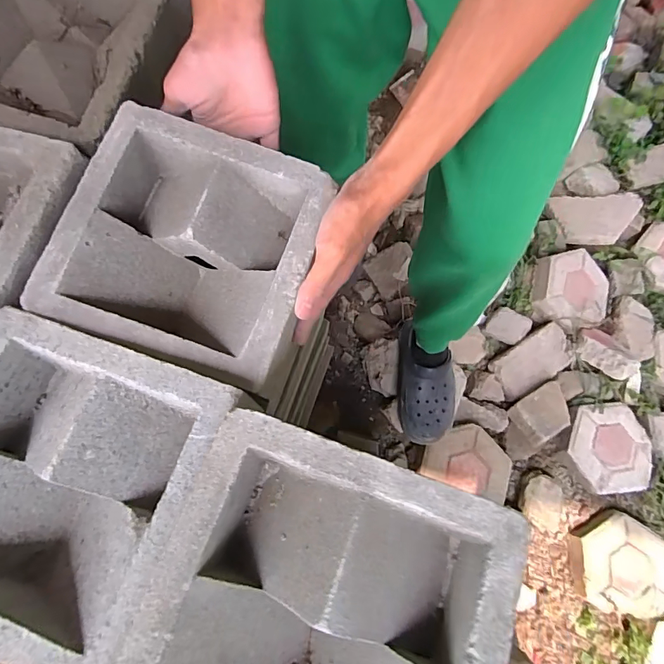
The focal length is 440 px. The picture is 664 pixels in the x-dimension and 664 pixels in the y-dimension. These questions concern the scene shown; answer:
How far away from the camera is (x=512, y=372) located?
1.012m

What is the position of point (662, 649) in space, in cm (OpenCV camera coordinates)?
(68.1, 65.5, 89.9)

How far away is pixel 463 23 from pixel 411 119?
0.216ft

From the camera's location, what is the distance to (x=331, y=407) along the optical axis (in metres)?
0.973

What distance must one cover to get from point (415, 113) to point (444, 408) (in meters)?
0.659

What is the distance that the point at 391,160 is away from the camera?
0.337 metres

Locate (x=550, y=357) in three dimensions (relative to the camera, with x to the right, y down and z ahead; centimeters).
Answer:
(52.4, 6.2, 104.4)

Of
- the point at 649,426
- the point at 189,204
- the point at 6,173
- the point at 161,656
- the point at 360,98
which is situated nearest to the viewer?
the point at 161,656

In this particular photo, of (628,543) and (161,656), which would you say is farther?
(628,543)

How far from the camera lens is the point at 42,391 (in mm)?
365

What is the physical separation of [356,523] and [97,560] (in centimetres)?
18.0

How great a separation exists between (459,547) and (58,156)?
0.442 m

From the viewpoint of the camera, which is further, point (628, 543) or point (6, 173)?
point (628, 543)

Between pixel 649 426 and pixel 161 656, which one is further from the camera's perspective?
pixel 649 426

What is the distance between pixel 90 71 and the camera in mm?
444

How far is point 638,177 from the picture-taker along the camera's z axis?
118.3 centimetres

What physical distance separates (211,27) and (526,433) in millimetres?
937

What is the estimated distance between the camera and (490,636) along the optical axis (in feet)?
0.777

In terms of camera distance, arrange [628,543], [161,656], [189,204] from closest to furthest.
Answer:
[161,656] < [189,204] < [628,543]

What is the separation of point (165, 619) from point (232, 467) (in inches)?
3.45

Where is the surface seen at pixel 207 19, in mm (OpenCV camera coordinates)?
(-100, -251, 350)

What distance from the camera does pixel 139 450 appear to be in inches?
12.72

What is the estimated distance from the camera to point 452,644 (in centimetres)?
25.7
